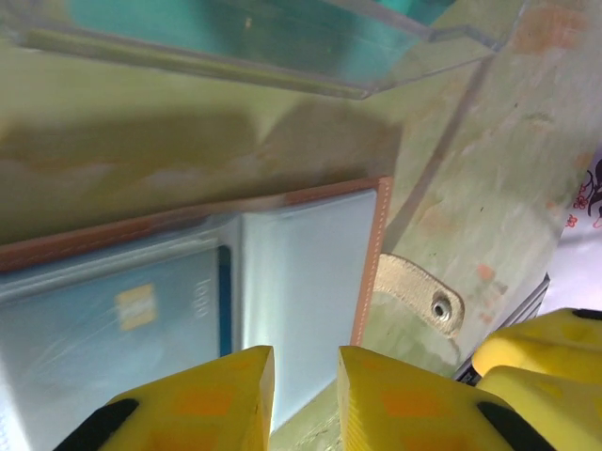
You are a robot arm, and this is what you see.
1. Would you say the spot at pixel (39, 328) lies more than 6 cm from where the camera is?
Yes.
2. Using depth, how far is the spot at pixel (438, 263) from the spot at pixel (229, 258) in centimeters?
distance from the spot at pixel (438, 263) to the spot at pixel (229, 258) is roughly 18.1 cm
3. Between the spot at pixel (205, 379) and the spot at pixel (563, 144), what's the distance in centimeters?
Measured point to point, the spot at pixel (205, 379) and the spot at pixel (563, 144) are 41.3 cm apart.
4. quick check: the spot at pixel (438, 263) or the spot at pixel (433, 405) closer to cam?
The nearer to the camera, of the spot at pixel (438, 263) and the spot at pixel (433, 405), is the spot at pixel (433, 405).
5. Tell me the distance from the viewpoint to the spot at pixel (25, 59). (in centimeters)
The z-distance from the camera to the spot at pixel (25, 59) is 6.9 cm.
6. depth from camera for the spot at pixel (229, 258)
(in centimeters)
Looking through the camera, the spot at pixel (229, 258) is about 10.4 cm away.
